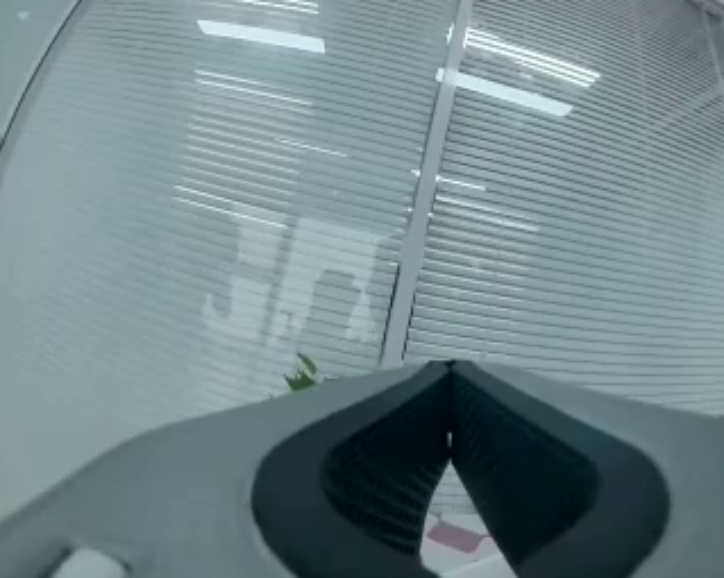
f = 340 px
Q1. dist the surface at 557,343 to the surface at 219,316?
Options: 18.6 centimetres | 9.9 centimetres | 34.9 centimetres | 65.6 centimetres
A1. 65.6 centimetres

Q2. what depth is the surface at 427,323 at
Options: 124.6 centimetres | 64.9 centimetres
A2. 64.9 centimetres

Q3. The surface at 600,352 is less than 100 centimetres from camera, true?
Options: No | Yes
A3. Yes

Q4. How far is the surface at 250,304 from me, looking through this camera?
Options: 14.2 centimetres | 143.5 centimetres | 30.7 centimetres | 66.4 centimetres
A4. 66.4 centimetres

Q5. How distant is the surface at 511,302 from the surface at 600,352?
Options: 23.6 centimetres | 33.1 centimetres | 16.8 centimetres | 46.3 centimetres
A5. 23.6 centimetres

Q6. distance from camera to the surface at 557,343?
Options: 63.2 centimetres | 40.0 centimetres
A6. 63.2 centimetres

